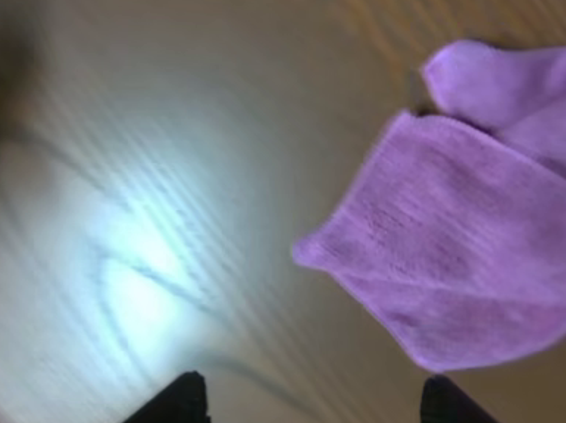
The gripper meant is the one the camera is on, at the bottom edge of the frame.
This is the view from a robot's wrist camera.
Counting only the direction the gripper points, the cloth at pixel [540, 212] is ahead of the jaw tips by 7.5 in.
From the hand's current position, the cloth at pixel [540, 212] is to the right.
